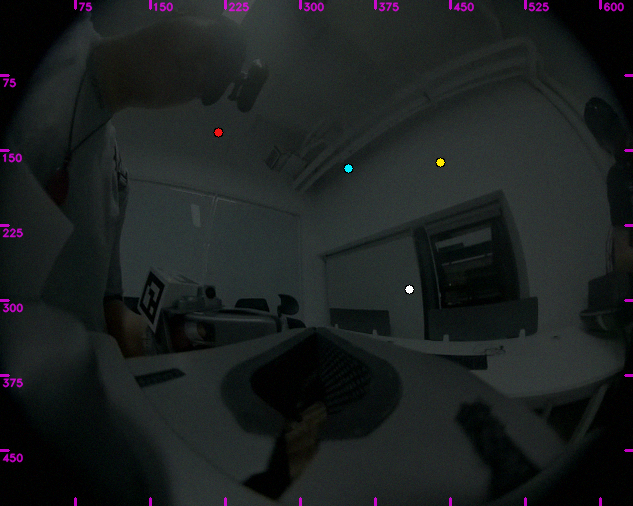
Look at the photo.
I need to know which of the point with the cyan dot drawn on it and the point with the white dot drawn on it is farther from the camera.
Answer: the point with the cyan dot drawn on it
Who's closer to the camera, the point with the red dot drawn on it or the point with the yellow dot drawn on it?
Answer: the point with the yellow dot drawn on it
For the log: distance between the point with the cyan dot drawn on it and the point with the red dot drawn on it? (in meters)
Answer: around 2.05 metres
